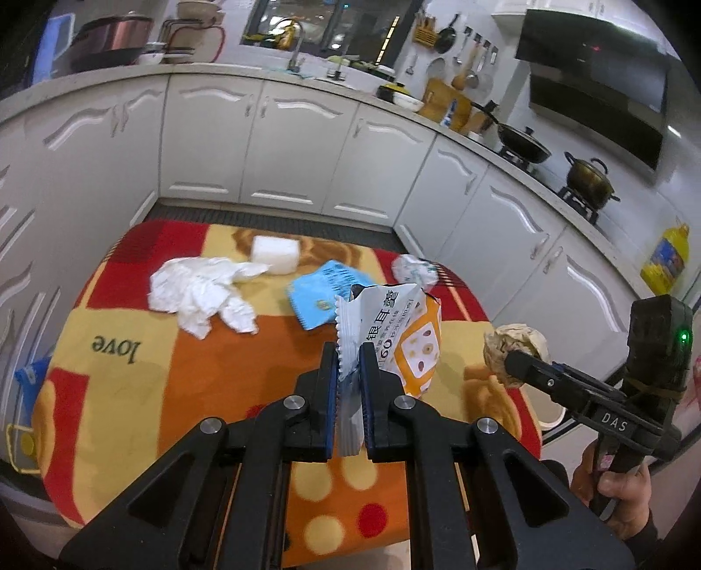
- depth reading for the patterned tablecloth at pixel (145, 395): 16.8 cm
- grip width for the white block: 6.0 cm
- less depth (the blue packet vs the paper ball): the paper ball
